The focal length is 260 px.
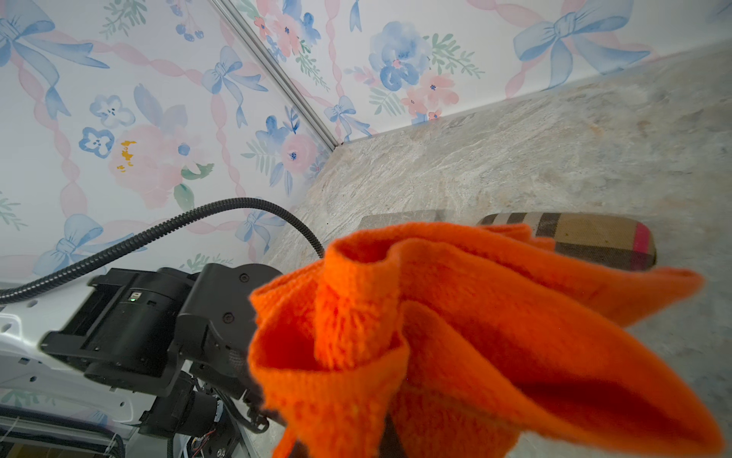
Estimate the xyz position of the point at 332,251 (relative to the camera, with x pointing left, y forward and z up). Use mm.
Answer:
(5, 70, -6)

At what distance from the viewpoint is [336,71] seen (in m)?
0.71

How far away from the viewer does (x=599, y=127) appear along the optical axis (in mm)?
356

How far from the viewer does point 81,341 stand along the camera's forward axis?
16.7cm

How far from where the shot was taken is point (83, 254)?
0.58 meters

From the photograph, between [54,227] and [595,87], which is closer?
[595,87]

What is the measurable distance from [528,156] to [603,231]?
0.18m

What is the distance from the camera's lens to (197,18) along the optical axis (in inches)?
27.01

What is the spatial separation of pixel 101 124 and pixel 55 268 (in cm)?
31.0

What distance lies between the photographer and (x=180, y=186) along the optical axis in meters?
0.69

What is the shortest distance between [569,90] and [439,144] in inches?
8.65

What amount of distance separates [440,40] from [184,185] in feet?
2.29

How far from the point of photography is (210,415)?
18.63 inches

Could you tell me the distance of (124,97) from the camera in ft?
1.98

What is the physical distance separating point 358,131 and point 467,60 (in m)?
0.40

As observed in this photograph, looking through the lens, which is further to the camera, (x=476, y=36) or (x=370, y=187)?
(x=370, y=187)

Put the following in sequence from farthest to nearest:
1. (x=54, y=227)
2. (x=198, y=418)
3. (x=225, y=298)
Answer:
(x=54, y=227) → (x=198, y=418) → (x=225, y=298)

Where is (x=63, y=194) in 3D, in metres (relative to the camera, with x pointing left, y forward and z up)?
(0.618, 0.550, 0.071)

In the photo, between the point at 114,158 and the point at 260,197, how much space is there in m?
0.35

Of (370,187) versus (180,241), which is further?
(180,241)

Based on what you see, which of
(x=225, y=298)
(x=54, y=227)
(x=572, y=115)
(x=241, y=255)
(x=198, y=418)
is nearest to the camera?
(x=225, y=298)

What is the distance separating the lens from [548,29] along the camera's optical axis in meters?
0.42

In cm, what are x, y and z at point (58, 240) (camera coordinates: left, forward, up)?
(63.1, 55.1, -2.2)
